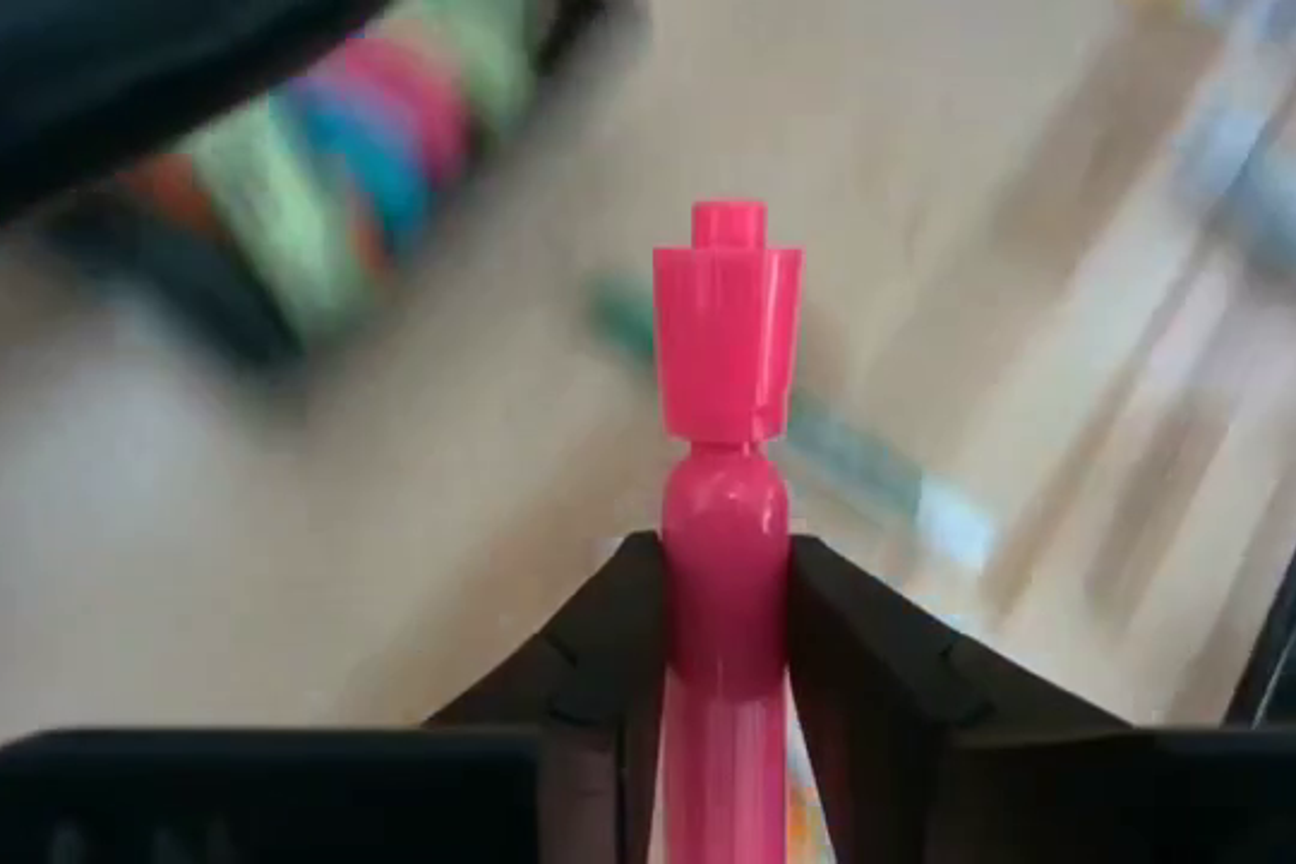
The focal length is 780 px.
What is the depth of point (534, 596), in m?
0.180
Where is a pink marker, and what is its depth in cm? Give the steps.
Position in the image: (730, 277)
Edges: (663, 532), (788, 532)
Size in pixels = 788 - 663 = 125 px
Real size ≈ 1.5 cm
Distance from the camera = focal length × real size / size in pixels = 780 × 1.5 / 125 = 9.4 cm
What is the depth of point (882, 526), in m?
0.218
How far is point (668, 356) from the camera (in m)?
0.093
